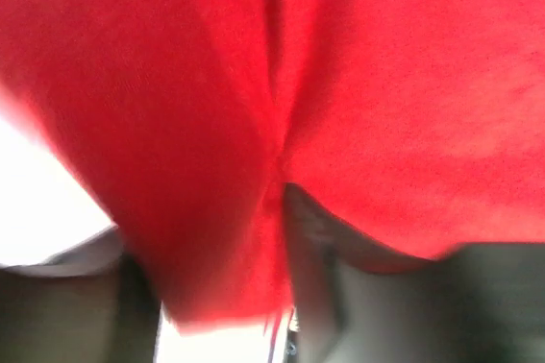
am i left of the red cloth at <381, 112>
(Y/N)
Y
I need the approach-axis distance from the fingertips to the red cloth at <381, 112>. In centimetres, please.
The remaining forward travel before the fingers are even with the red cloth at <381, 112> is 3.1 cm.
